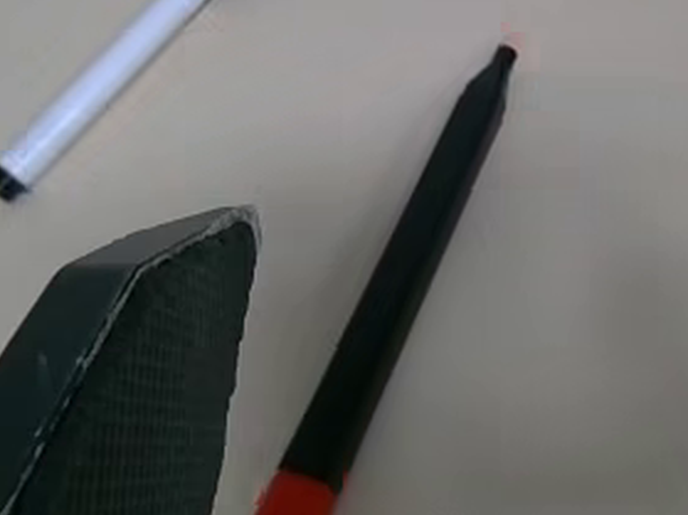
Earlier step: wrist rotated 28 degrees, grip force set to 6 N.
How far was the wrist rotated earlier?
28 degrees
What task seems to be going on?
Picking up a pen or marker
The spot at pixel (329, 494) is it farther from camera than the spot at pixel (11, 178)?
no
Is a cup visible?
No, there is no cup.
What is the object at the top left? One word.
Marker
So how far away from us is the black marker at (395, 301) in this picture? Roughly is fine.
7 inches
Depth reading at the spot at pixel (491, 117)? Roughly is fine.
8 inches
